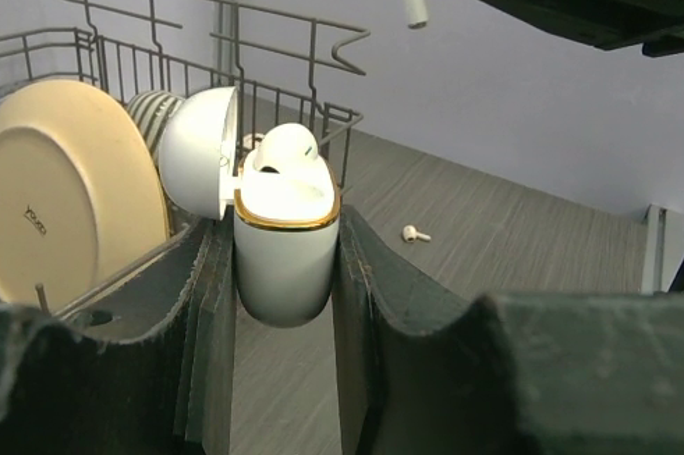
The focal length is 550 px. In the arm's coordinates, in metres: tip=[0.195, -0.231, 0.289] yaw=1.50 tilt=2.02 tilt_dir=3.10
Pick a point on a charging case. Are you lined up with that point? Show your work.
Charging case: pixel (289, 209)
Spot straight below the gripper: (285, 215)
Error right in the picture ≈ -0.001 m
Error up in the picture ≈ -0.033 m
Picture right, in the arm's axes = (cos(yaw), sin(yaw)) = (cos(1.50), sin(1.50)) = (0.071, 0.997)
Picture up, in the arm's axes = (-sin(yaw), cos(yaw)) = (-0.997, 0.071)
Move = error right × picture right + error up × picture up = -0.001 × (0.071, 0.997) + (-0.033) × (-0.997, 0.071) = (0.033, -0.003) m
Goal = tip + move = (0.195, -0.231) + (0.033, -0.003) = (0.228, -0.234) m
Length of the move = √(0.033² + (-0.003)²) = 0.033 m
Lined up (within 0.02 m)? 0.033 ≥ 0.02, so no
